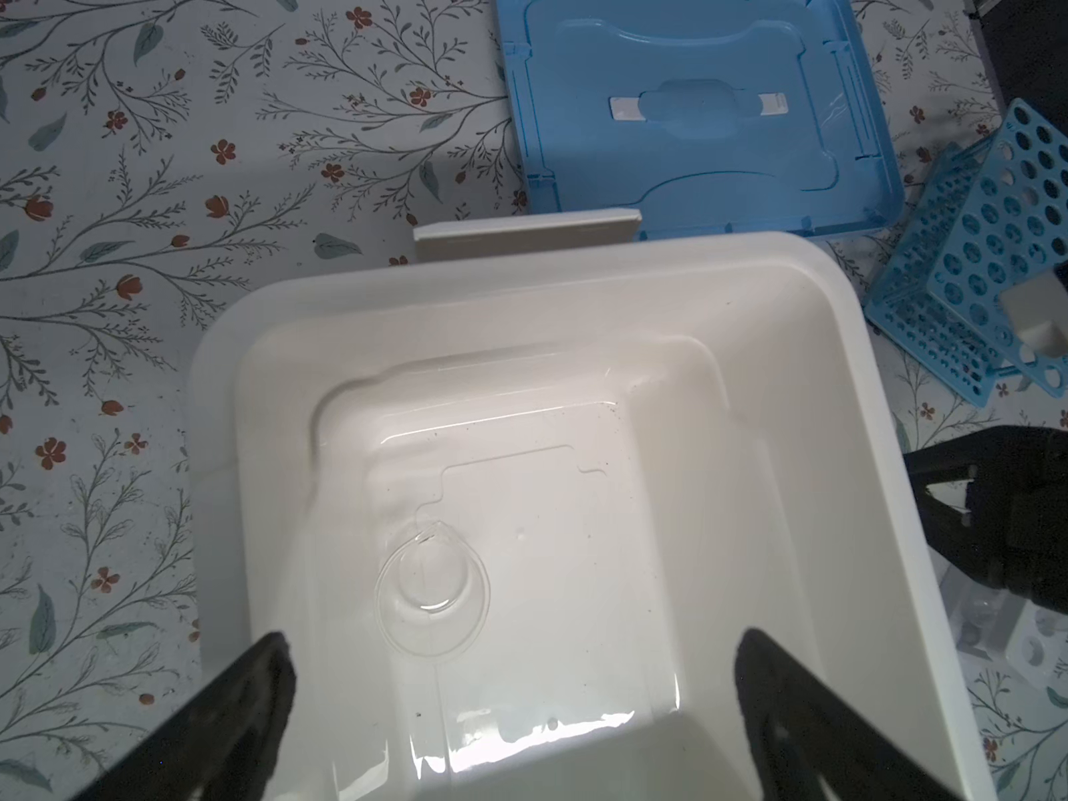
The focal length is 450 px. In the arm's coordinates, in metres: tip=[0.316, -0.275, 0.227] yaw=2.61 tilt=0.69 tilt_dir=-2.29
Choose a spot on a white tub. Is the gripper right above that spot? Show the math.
White tub: at (563, 270)
Where the gripper would land: (456, 552)
Offset right in the image: about 0.026 m
Offset up in the image: about 0.104 m
Image right, in the arm's axes = (cos(yaw), sin(yaw)) = (cos(2.61), sin(2.61)) = (-0.862, 0.507)
Image up, in the arm's axes = (-sin(yaw), cos(yaw)) = (-0.507, -0.862)
Move = offset right * image right + offset up * image up = 0.026 * (-0.862, 0.507) + 0.104 * (-0.507, -0.862) = (-0.075, -0.076) m
Target = tip + move = (0.316, -0.275) + (-0.075, -0.076) = (0.241, -0.351) m
Distance to move = sqrt((-0.075)^2 + (-0.076)^2) = 0.107 m
Lined up (within 0.02 m)? 0.107 >= 0.02, so no
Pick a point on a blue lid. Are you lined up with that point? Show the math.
Blue lid: at (689, 119)
Where the gripper would land: (456, 552)
Offset right in the image: about 0.186 m
Offset up in the image: about 0.326 m
Image right, in the arm's axes = (cos(yaw), sin(yaw)) = (cos(2.61), sin(2.61)) = (-0.862, 0.507)
Image up, in the arm's axes = (-sin(yaw), cos(yaw)) = (-0.507, -0.862)
Move = offset right * image right + offset up * image up = 0.186 * (-0.862, 0.507) + 0.326 * (-0.507, -0.862) = (-0.326, -0.187) m
Target = tip + move = (0.316, -0.275) + (-0.326, -0.187) = (-0.010, -0.462) m
Distance to move = sqrt((-0.326)^2 + (-0.187)^2) = 0.376 m
Lined up (within 0.02 m)? 0.376 >= 0.02, so no
